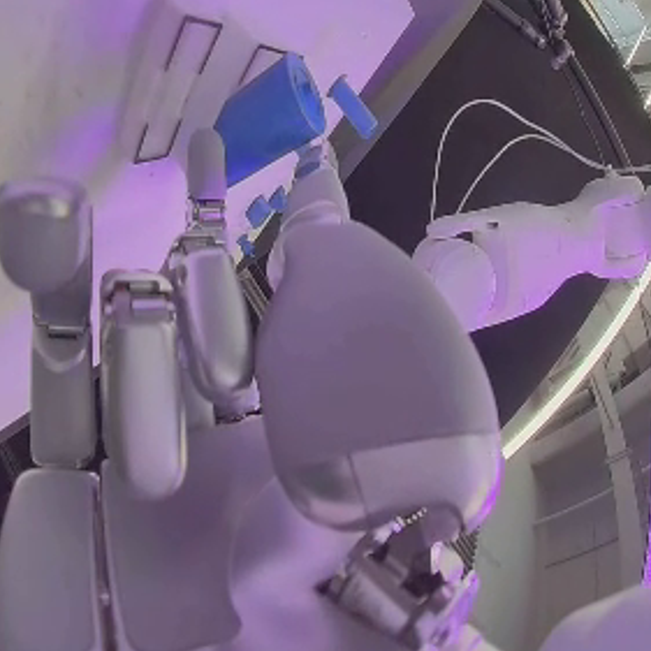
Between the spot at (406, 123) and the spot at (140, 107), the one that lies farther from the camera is the spot at (406, 123).
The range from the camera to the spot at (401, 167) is seventy-three centimetres.
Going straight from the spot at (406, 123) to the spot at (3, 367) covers eighty centimetres.
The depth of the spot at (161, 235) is nineteen centimetres.
